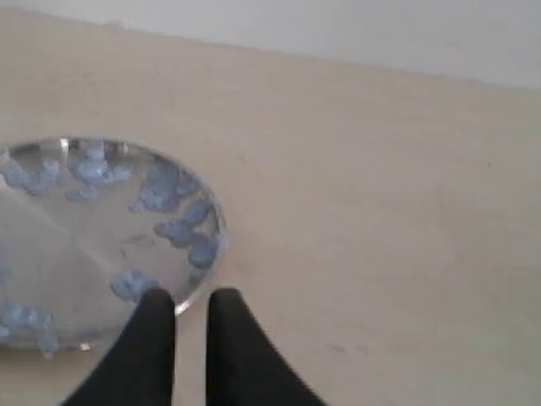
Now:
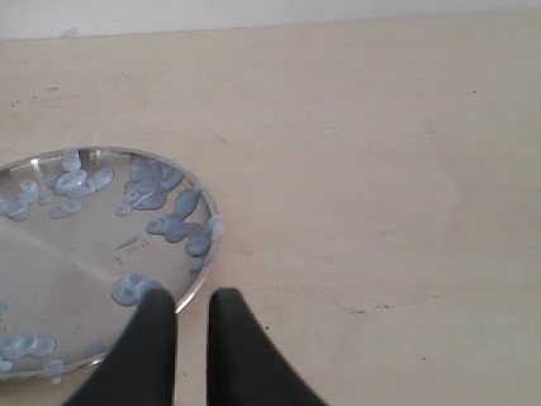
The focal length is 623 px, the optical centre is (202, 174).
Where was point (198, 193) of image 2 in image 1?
[210, 205]
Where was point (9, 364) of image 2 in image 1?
[6, 330]
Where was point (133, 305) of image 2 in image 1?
[131, 298]
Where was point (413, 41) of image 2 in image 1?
[440, 99]
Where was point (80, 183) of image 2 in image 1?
[100, 172]
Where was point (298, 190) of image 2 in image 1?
[304, 222]
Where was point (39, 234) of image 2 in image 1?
[53, 213]
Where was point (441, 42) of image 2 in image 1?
[467, 106]
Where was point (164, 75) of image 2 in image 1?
[196, 83]
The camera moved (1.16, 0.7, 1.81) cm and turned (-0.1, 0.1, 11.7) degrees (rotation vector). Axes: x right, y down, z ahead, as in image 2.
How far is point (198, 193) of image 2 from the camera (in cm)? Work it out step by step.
Match in image 1: (210, 205)
Lens distortion: small
With the camera's turn undone = (210, 205) rotated by (0.1, -0.1, -11.7) degrees = (215, 202)
Shift in x = 215 - 198 = 17 px
Pixels from centre = 215 - 202 = 13 px
Depth = (focal length * move right - pixels from centre * move ahead) / shift = (623 * 1.16 - 13 * 1.81) / 17 = (722.68 - 23.53) / 17 = 699.15 / 17 = 41.1 cm
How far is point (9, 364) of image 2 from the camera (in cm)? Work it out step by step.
Match in image 1: (6, 330)
Lens distortion: small
With the camera's turn undone = (6, 330) rotated by (0.1, -0.1, -11.7) degrees = (41, 366)
Shift in x = 41 - 9 = 32 px
Pixels from centre = 41 - 202 = -161 px
Depth = (focal length * move right - pixels from centre * move ahead) / shift = (623 * 1.16 - (-161) * 1.81) / 32 = (722.68 - (-291.41)) / 32 = 1014.09 / 32 = 31.7 cm
